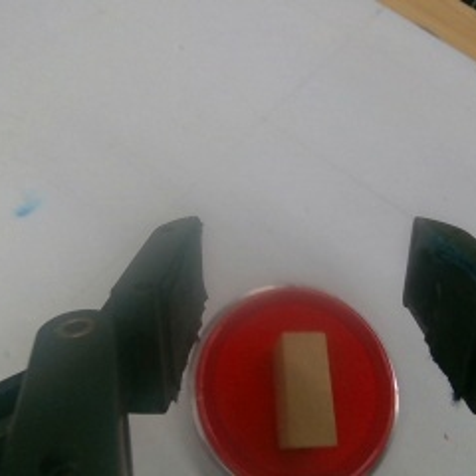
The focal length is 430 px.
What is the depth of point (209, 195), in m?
0.21
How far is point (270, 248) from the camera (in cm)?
20.0
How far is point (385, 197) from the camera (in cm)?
22.7
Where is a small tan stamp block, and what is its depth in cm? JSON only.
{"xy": [306, 389], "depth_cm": 13.5}
